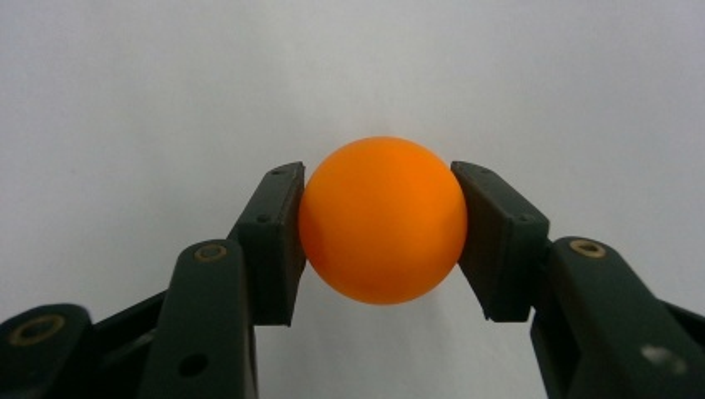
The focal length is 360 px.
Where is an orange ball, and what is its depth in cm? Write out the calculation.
Position in the image: (383, 216)
Opposite edges: (300, 220), (466, 220)
Size in pixels = 466 - 300 = 166 px
True size ≈ 4.2 cm
Distance from the camera = focal length × true size / size in pixels = 360 × 4.2 / 166 = 9.1 cm
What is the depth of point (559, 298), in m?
0.066
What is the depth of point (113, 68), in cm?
14.6
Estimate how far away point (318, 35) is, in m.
0.146
